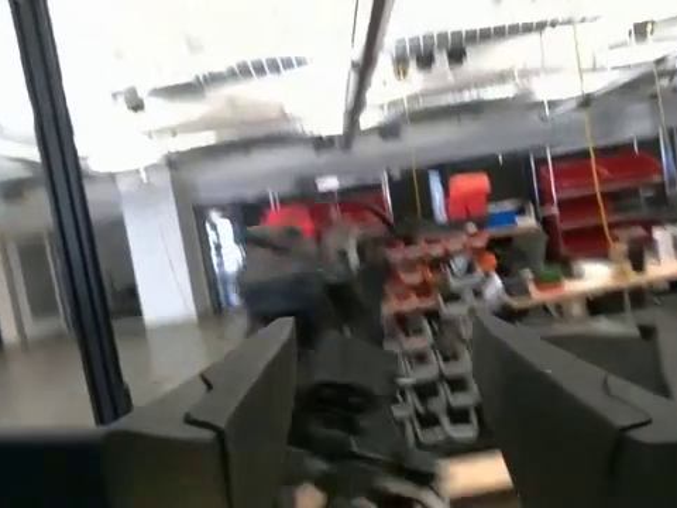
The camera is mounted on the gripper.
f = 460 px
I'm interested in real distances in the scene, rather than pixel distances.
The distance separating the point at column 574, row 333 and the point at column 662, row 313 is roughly 2.9 metres.
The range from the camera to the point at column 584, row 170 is 4.4 metres.
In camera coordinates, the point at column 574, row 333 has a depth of 1.9 metres.
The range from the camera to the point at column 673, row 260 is 2.6 metres.
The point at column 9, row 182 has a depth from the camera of 4.3 metres.
